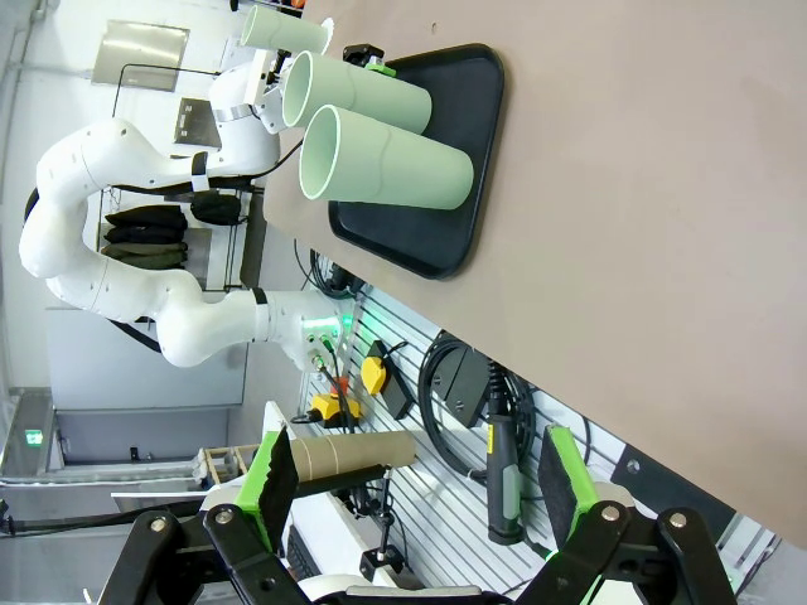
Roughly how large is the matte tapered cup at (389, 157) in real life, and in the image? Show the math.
True span ≈ 16.9 cm
Edges: (301, 150), (470, 164)
Span in the image = √((470 − 301)² + (164 − 150)²) = 170 px
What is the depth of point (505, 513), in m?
0.544
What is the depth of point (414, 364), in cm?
78.7
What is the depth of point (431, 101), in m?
0.509
